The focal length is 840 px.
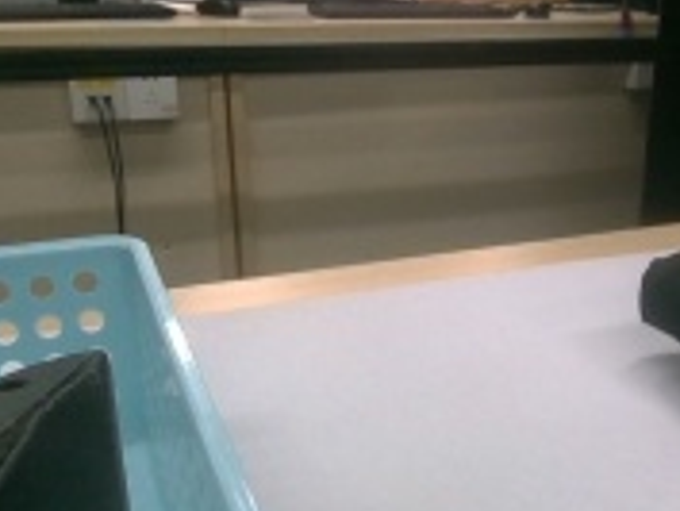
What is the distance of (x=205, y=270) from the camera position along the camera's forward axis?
1.611 m

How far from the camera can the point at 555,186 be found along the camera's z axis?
1895 mm

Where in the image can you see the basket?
[178, 443]

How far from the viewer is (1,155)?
140.9cm

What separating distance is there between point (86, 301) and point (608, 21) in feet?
5.580

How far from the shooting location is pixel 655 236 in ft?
2.169

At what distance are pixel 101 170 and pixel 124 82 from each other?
152 mm

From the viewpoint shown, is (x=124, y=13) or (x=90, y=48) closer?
(x=90, y=48)

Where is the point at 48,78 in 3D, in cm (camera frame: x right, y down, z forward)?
(-34.8, -21.1, 107.6)

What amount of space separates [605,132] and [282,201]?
78.9cm

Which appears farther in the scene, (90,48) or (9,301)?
(90,48)

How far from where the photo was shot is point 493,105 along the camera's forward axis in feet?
5.791

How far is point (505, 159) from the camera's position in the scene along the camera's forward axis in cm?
181.6

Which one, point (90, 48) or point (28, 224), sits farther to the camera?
point (28, 224)

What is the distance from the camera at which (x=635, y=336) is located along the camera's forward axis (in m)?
0.433

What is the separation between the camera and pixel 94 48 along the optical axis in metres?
1.091

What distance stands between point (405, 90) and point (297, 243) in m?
0.370

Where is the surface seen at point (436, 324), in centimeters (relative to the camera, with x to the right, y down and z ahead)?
(5.4, 3.8, 45.4)
